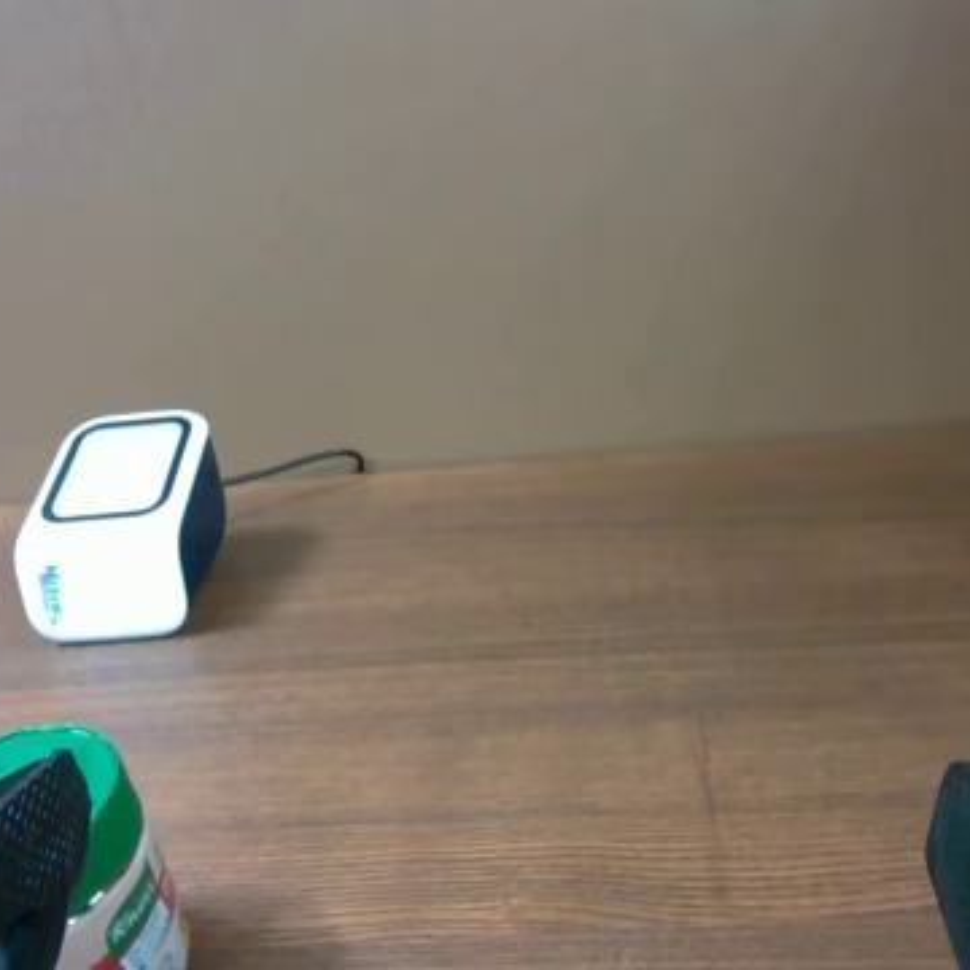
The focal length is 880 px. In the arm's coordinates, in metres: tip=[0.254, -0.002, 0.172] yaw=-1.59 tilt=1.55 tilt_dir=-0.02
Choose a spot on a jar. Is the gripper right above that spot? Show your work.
Jar: pixel (149, 909)
Where the gripper would land: below the image
Gap right in the image: about -0.121 m
Gap up in the image: about 0.107 m
Image right, in the arm's axes = (cos(yaw), sin(yaw)) = (cos(-1.59), sin(-1.59)) = (-0.019, -1.000)
Image up, in the arm's axes = (-sin(yaw), cos(yaw)) = (1.000, -0.019)
Move = gap right * image right + gap up * image up = -0.121 * (-0.019, -1.000) + 0.107 * (1.000, -0.019) = (0.109, 0.119) m
Goal = tip + move = (0.254, -0.002) + (0.109, 0.119) = (0.363, 0.117) m
Length of the move = sqrt(0.109^2 + 0.119^2) = 0.161 m
Lined up (within 0.02 m)? 0.161 >= 0.02, so no
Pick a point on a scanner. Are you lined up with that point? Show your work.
Scanner: pixel (117, 526)
Where the gripper would land: below the image
Gap right in the image: about -0.221 m
Gap up in the image: about 0.331 m
Image right, in the arm's axes = (cos(yaw), sin(yaw)) = (cos(-1.59), sin(-1.59)) = (-0.019, -1.000)
Image up, in the arm's axes = (-sin(yaw), cos(yaw)) = (1.000, -0.019)
Move = gap right * image right + gap up * image up = -0.221 * (-0.019, -1.000) + 0.331 * (1.000, -0.019) = (0.335, 0.215) m
Goal = tip + move = (0.254, -0.002) + (0.335, 0.215) = (0.589, 0.213) m
Length of the move = sqrt(0.335^2 + 0.215^2) = 0.398 m
Lined up (within 0.02 m)? 0.398 >= 0.02, so no
